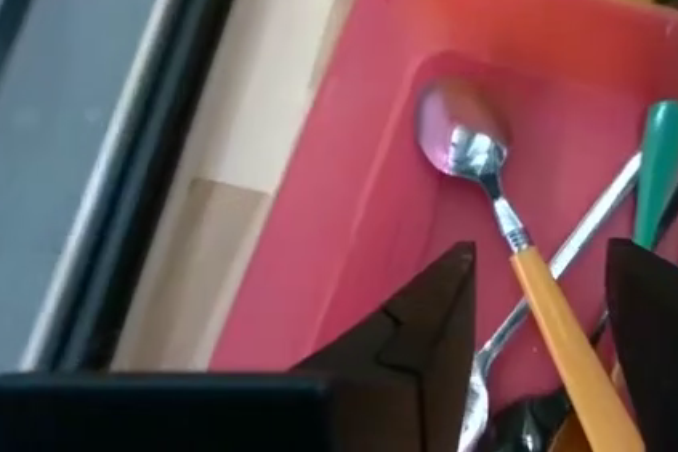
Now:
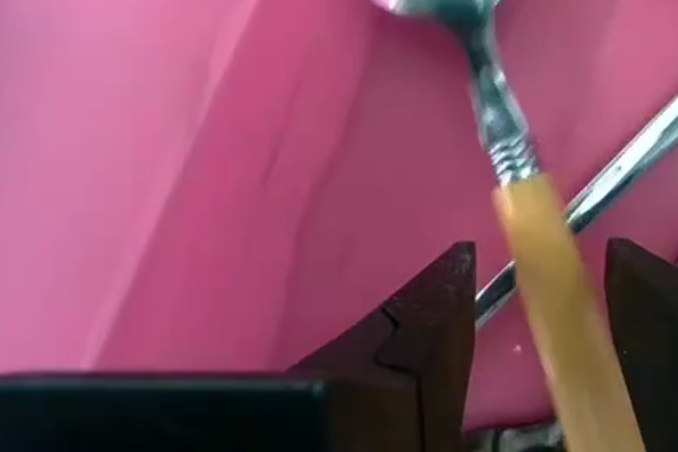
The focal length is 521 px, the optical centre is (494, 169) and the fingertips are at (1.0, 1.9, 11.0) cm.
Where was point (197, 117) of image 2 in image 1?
[347, 247]
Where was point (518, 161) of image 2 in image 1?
[520, 240]
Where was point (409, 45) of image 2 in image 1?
[457, 191]
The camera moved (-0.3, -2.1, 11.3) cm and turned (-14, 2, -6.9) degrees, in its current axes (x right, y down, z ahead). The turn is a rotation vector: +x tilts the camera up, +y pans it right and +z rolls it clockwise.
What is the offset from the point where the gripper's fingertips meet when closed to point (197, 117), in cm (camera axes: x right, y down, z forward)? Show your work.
In image 1: (347, 247)
Lens distortion: small
With the camera's turn undone = (347, 247) rotated by (14, -2, 6.9) degrees = (327, 100)
Shift in x = 327 - 197 = 130 px
Pixels from centre = 327 - 494 = -167 px
Depth = (focal length × move right - pixels from centre × move ahead) / shift = (521 × (-0.3) - (-167) × 11.3) / 130 = (-156.3 - (-1887.1)) / 130 = 1730.8 / 130 = 13.3 cm
Right of the camera = (x - centre x) × depth / focal length = (197 - 494) × 13.3 / 521 = -7.6 cm
Down from the camera = (y - centre y) × depth / focal length = (117 - 169) × 13.3 / 521 = -1.3 cm
From the fingertips = (right, down, depth) - fingertips = (-7.6, -1.3, 13.3) - (1.0, 1.9, 11.0) = (-8.6, -3.2, 2.3) cm
If I closed now, would that point be between the fingertips? no
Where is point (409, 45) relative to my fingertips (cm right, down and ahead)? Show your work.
In image 1: (457, 191)
Lens distortion: small
With the camera's turn undone = (457, 191) rotated by (14, -2, 6.9) degrees = (443, 56)
Shift in x = 443 - 409 = 34 px
Pixels from centre = 443 - 494 = -51 px
Depth = (focal length × move right - pixels from centre × move ahead) / shift = (521 × (-0.3) - (-51) × 11.3) / 34 = (-156.3 - (-576.3)) / 34 = 420 / 34 = 12.4 cm
Right of the camera = (x - centre x) × depth / focal length = (409 - 494) × 12.4 / 521 = -2.0 cm
Down from the camera = (y - centre y) × depth / focal length = (45 - 169) × 12.4 / 521 = -3.0 cm
From the fingertips = (right, down, depth) - fingertips = (-2.0, -3.0, 12.4) - (1.0, 1.9, 11.0) = (-3.0, -4.9, 1.4) cm
If I closed now, would that point be between the fingertips? no
